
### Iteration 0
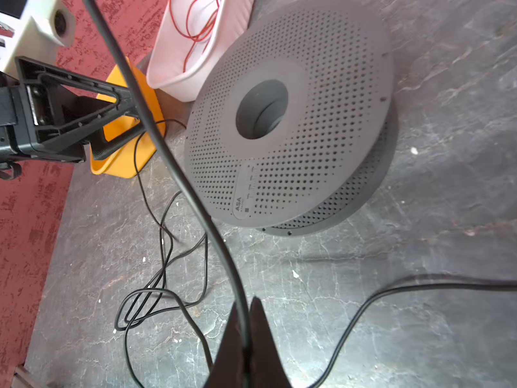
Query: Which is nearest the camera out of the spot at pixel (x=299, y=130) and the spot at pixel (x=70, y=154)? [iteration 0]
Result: spot at pixel (x=299, y=130)
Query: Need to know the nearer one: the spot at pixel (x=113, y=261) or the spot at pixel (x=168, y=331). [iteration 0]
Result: spot at pixel (x=168, y=331)

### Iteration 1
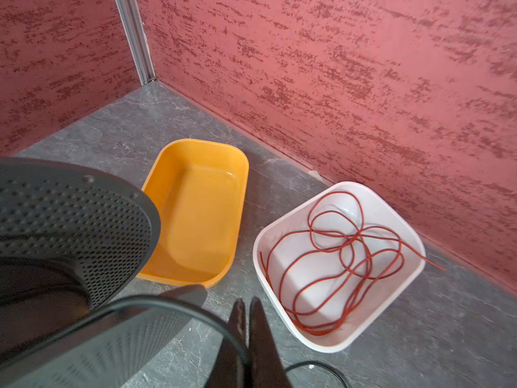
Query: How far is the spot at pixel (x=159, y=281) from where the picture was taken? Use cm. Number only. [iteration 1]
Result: 27
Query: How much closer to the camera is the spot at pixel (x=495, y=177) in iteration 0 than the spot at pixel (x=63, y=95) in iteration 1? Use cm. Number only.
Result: 34
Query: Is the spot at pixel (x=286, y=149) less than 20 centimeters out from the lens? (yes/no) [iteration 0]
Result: Yes
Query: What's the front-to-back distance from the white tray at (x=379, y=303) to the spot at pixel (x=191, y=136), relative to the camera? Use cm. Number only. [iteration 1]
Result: 21
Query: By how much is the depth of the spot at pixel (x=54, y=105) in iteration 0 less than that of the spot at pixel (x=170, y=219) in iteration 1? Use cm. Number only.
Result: 22
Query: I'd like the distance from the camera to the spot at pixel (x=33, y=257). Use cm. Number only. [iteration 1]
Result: 10
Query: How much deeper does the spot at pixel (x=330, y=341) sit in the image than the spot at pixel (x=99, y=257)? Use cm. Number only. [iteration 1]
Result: 15
